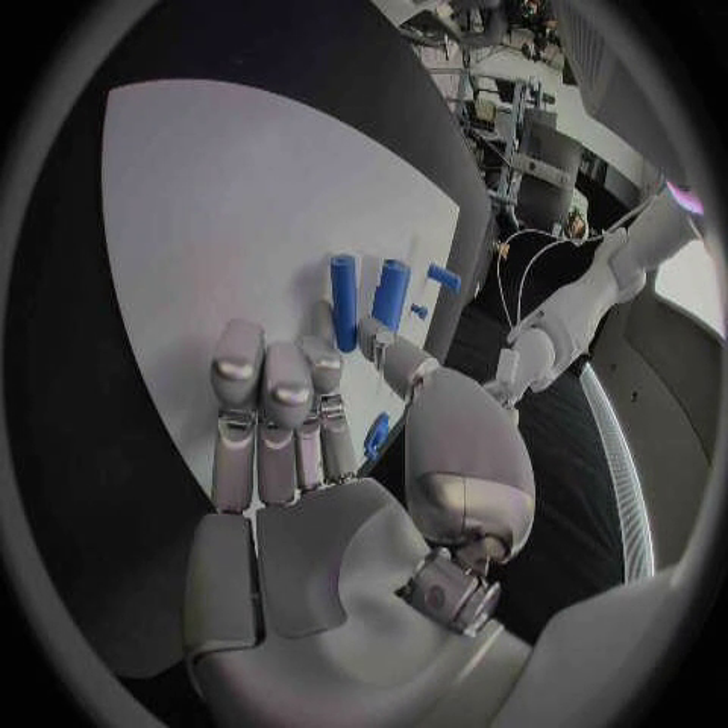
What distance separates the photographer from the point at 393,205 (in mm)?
152

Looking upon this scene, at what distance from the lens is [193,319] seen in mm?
74

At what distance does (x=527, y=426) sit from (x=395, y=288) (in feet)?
5.396

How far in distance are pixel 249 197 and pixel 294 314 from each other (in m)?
0.062

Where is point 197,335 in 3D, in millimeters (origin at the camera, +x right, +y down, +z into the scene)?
(-77, -10, 78)

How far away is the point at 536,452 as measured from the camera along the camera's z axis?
1.002 meters

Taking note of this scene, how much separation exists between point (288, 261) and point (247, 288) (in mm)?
26

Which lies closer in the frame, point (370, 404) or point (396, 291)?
point (396, 291)

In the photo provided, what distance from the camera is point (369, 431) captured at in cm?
32.3

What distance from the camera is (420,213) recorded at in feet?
0.619

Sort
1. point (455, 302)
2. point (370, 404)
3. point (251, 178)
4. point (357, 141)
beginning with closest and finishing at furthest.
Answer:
point (251, 178) < point (357, 141) < point (370, 404) < point (455, 302)

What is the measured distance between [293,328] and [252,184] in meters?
0.072

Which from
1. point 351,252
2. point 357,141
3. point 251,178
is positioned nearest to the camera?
point 251,178

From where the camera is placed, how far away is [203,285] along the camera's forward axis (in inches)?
2.87

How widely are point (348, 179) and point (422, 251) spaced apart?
0.140 metres

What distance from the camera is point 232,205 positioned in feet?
0.226

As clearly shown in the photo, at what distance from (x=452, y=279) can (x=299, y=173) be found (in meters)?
0.200

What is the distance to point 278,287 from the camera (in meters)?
0.105

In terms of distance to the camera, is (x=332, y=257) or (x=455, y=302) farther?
(x=455, y=302)

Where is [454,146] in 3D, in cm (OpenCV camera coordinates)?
(12.5, -22.9, 19.4)

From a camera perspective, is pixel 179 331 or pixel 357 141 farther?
pixel 357 141

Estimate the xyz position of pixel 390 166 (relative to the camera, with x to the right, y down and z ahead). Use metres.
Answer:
(0.024, -0.123, 0.130)

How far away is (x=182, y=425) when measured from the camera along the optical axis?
8.4 cm
